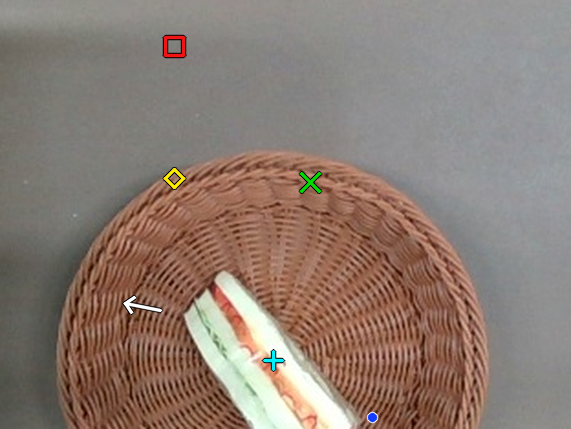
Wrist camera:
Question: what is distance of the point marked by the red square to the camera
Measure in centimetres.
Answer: 52.0 cm

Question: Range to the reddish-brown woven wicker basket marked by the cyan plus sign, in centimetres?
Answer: 44.2 cm

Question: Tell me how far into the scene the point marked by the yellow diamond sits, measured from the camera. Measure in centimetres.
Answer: 46.9 cm

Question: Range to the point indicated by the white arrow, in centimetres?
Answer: 51.1 cm

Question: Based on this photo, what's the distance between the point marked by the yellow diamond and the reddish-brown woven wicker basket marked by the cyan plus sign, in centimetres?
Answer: 13.4 cm

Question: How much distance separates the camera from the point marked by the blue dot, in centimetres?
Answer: 52.0 cm

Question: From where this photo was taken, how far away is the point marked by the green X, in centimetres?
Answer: 46.9 cm

